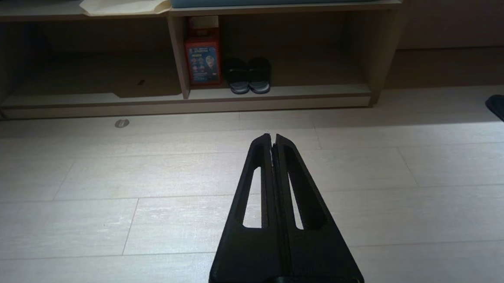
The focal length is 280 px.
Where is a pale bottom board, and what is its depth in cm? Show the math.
Location: (357, 101)
Edge pixels: (5, 114), (369, 100)
Apparent span = √((369 - 5)² + (114 - 100)²) = 364 px
Real span ≈ 156.2 cm
Distance = focal length × real span / apparent span = 280 × 156.2 / 364 = 120.2 cm
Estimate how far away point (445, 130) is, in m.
1.125
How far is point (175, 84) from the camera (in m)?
1.257
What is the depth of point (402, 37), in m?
1.544
